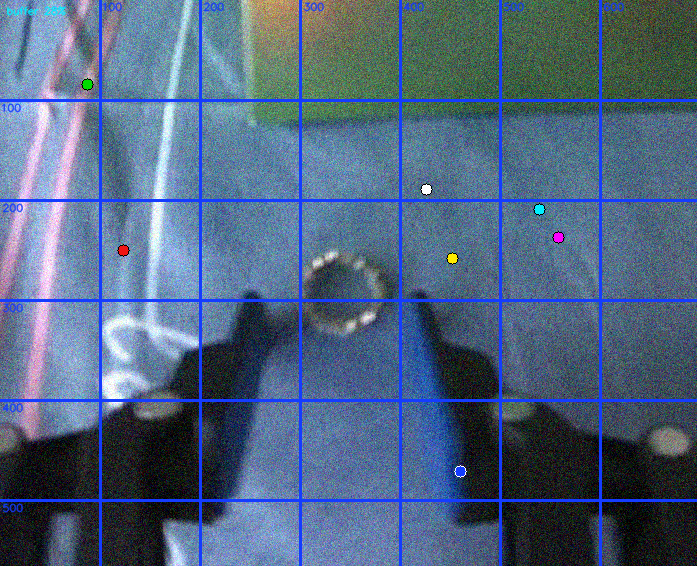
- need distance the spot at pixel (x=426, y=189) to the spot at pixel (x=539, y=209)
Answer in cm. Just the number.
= 3.7
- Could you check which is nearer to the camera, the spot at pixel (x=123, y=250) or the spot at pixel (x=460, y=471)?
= spot at pixel (x=460, y=471)
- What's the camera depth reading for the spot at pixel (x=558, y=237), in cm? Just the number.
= 15.4
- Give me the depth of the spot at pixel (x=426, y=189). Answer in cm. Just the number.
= 15.6
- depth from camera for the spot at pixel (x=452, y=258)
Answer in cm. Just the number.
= 14.8
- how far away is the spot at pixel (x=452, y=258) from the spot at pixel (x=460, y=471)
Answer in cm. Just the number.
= 8.2
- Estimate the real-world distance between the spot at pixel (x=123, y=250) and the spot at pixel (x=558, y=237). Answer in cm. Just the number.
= 12.7
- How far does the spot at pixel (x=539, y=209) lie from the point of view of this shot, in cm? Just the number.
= 15.8
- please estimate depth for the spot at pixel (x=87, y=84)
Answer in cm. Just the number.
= 16.1
